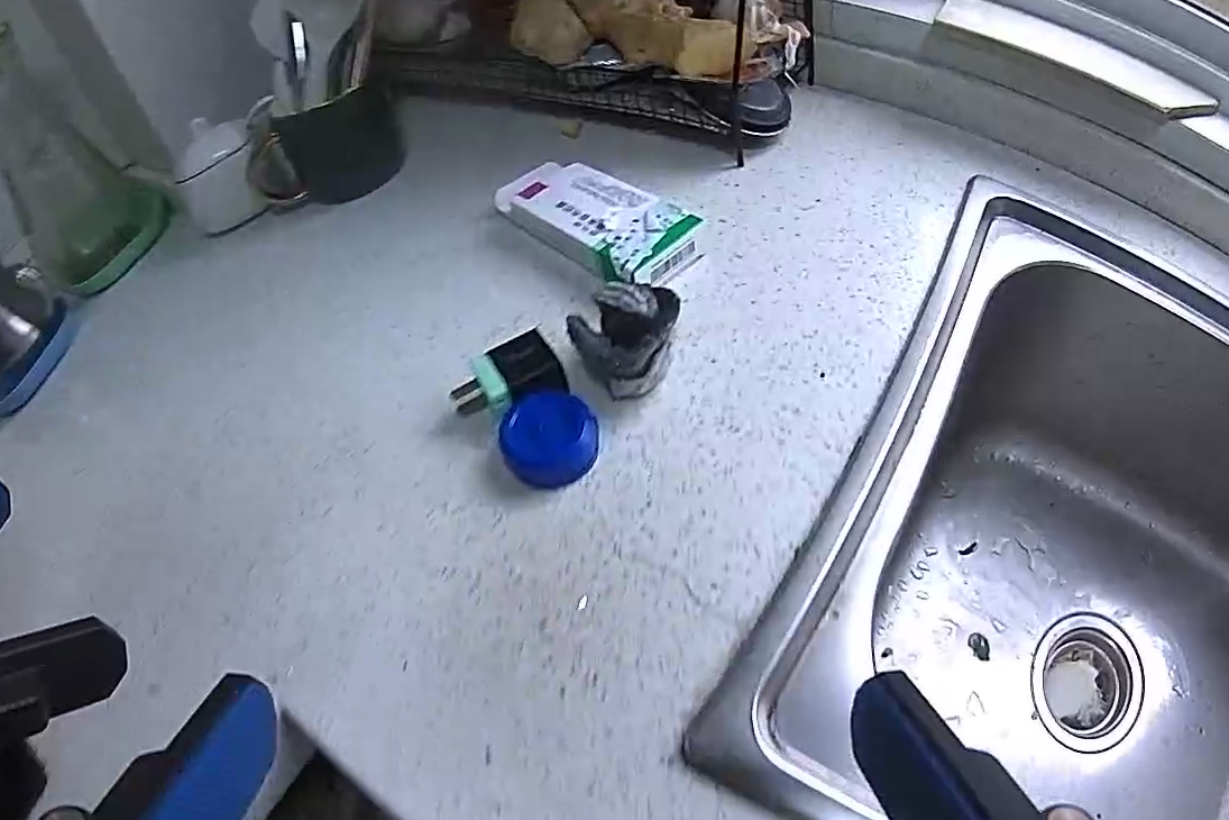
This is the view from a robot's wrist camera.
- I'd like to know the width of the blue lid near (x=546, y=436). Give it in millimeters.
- The breadth of the blue lid near (x=546, y=436) is about 44 mm.
